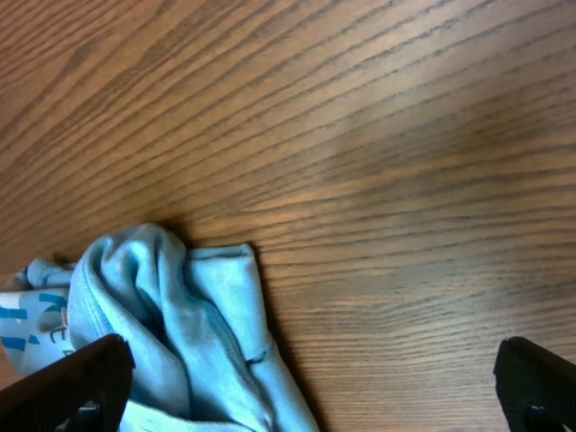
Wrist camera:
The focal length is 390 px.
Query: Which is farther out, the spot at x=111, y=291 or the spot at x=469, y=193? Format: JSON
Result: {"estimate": "spot at x=111, y=291"}
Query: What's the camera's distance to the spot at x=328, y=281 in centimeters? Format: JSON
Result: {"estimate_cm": 22.7}
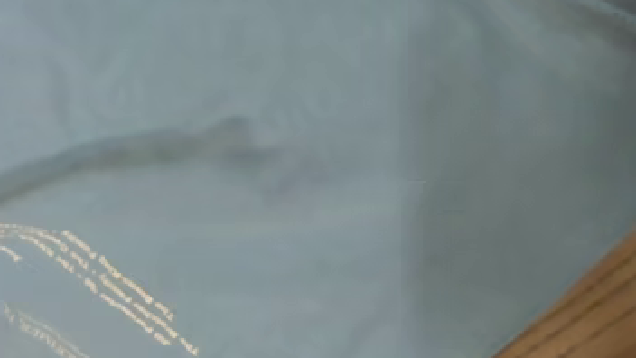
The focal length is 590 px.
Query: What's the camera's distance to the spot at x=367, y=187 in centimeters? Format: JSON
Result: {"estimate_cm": 24.7}
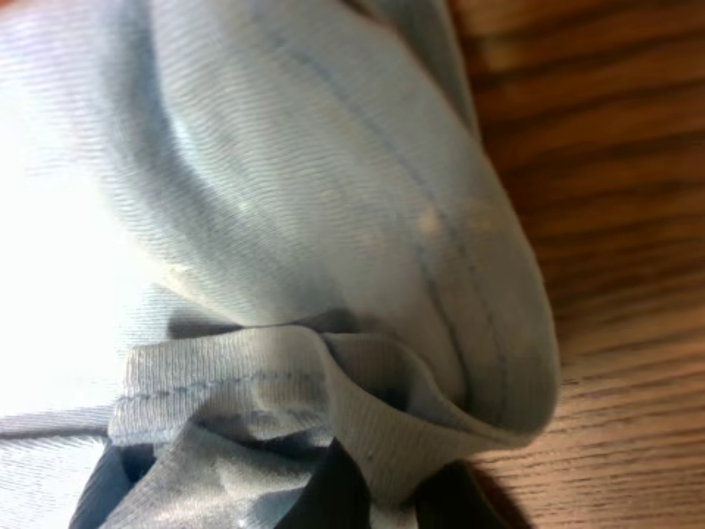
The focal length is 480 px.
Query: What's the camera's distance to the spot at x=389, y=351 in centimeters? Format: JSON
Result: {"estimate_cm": 8.0}
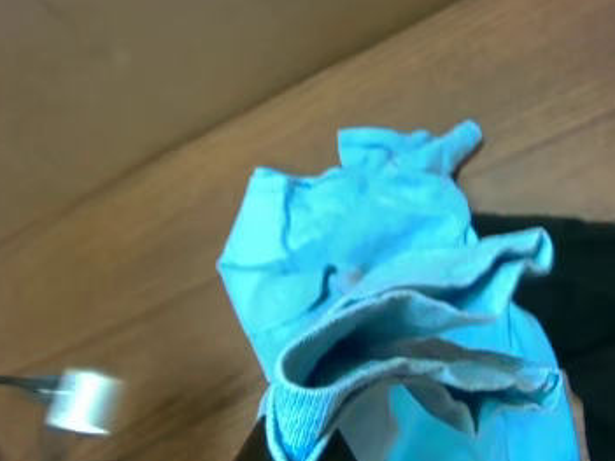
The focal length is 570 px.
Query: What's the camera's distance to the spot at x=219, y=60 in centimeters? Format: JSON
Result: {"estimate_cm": 53.4}
